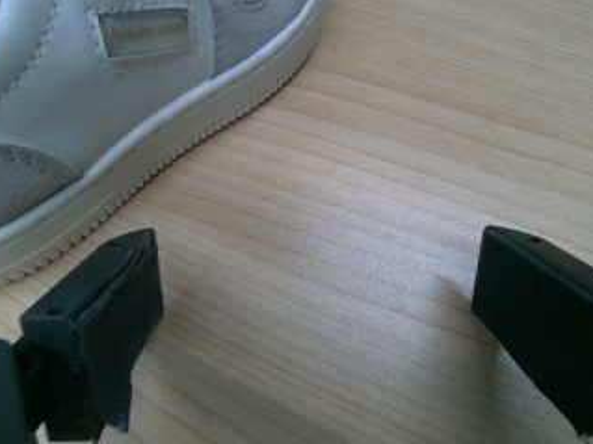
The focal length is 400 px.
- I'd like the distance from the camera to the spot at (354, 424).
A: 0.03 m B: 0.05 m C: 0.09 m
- C: 0.09 m
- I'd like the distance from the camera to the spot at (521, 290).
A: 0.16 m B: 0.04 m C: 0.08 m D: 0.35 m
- C: 0.08 m
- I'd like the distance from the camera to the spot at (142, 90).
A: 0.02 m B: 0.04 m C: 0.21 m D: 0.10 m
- D: 0.10 m
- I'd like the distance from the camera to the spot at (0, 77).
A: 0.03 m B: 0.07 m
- B: 0.07 m
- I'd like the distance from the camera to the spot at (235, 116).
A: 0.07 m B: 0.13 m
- B: 0.13 m
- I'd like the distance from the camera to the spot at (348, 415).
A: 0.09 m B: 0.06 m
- A: 0.09 m
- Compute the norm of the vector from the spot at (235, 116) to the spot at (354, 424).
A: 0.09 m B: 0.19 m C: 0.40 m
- A: 0.09 m
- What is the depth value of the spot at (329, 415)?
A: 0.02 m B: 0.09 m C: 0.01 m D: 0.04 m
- B: 0.09 m
